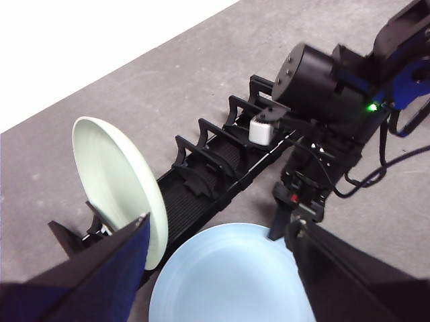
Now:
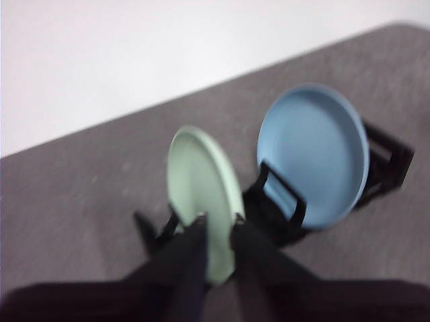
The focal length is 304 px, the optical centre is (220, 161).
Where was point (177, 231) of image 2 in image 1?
[103, 229]
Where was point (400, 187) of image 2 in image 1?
hidden
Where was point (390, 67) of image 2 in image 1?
[282, 22]
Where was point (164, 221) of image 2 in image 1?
[88, 222]
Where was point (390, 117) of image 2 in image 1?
hidden
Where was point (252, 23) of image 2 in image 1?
out of view
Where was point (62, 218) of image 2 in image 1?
out of view
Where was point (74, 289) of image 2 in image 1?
on the gripper
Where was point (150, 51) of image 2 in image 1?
[31, 45]
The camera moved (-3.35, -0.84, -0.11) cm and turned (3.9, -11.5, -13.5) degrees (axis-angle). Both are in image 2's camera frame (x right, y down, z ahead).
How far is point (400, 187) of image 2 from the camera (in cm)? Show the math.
Match in image 1: hidden, so can't triangulate
Depth ≈ 49.8 cm
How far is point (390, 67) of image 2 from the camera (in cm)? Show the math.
Match in image 1: (282, 22)
Lens distortion: small
With the camera's turn undone = (282, 22) rotated by (-3.9, 11.5, 13.5) degrees = (377, 63)
Shift in x = 377 - 390 = -13 px
Pixels from centre = 377 - 220 = 157 px
Depth = (focal length · move right - pixels from centre · move ahead) / shift = (304 · (-3.35) - 157 · (-0.11)) / (-13) = (-1018.4 - (-17.27)) / (-13) = -1001.13 / (-13) = 77.0 cm
